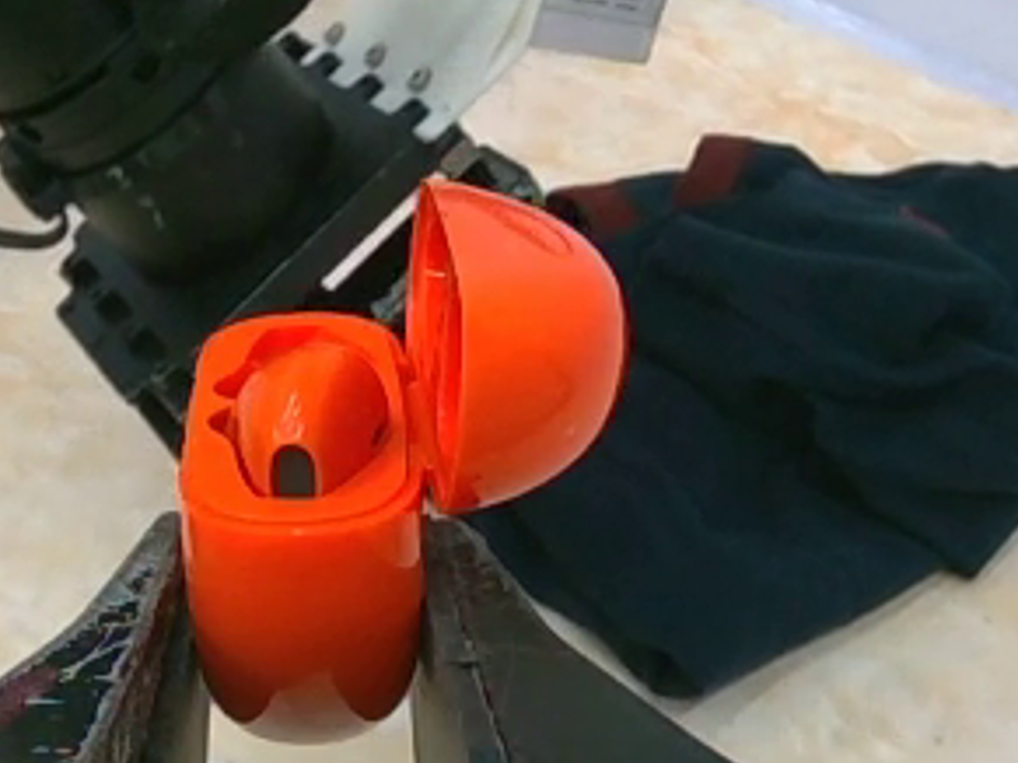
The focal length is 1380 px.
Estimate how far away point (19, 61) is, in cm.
25.4
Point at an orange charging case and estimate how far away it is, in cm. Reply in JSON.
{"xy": [330, 425], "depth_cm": 11.6}
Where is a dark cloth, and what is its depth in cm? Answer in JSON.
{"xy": [872, 362], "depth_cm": 39.1}
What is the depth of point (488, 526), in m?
0.41
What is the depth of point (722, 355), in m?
0.40
